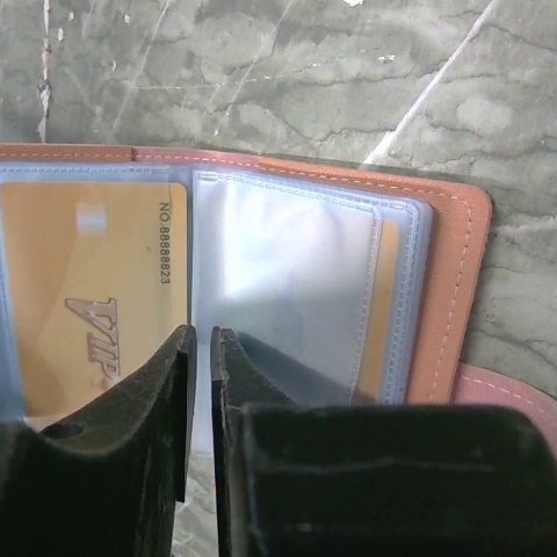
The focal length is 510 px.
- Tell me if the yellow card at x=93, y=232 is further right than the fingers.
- no
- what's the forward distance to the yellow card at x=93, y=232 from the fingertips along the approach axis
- about 1.8 centimetres
